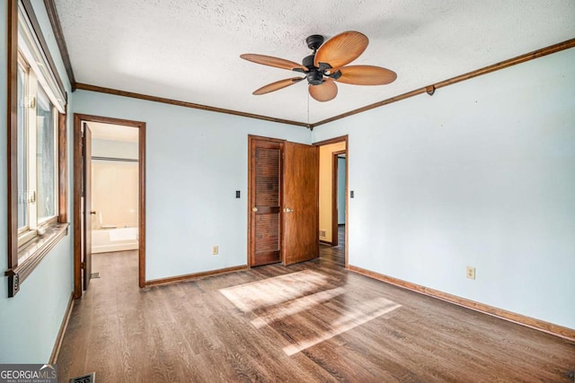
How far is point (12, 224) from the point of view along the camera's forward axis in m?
1.09

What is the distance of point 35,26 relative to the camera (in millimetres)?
1519

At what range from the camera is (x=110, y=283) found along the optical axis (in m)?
3.62

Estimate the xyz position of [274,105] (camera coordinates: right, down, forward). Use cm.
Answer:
(-18, -122, 397)

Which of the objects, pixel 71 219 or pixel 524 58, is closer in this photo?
pixel 524 58

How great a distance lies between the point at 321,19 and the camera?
2.01 metres

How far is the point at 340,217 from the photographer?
8711mm

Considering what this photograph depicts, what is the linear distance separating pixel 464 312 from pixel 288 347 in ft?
6.08

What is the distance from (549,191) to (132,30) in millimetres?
3660

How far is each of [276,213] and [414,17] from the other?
11.0ft

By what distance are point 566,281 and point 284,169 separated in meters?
3.44

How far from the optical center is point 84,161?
330 cm

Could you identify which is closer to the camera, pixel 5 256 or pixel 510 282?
pixel 5 256

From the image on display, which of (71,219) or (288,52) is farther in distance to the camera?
(71,219)

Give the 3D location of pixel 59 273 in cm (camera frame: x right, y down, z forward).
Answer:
(-188, 67, 232)

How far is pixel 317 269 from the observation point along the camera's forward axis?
4.32m

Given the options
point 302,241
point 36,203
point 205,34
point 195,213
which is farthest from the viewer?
point 302,241

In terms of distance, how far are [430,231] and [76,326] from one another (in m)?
3.69

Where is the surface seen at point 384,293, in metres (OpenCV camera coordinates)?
(1.15, 1.20, 3.30)

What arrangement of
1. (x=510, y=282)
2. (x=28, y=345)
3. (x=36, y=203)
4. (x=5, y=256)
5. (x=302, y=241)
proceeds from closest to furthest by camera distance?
(x=5, y=256) → (x=28, y=345) → (x=36, y=203) → (x=510, y=282) → (x=302, y=241)

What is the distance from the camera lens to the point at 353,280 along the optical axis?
3.79m

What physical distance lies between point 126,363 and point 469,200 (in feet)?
11.0

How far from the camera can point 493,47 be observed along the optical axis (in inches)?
93.7
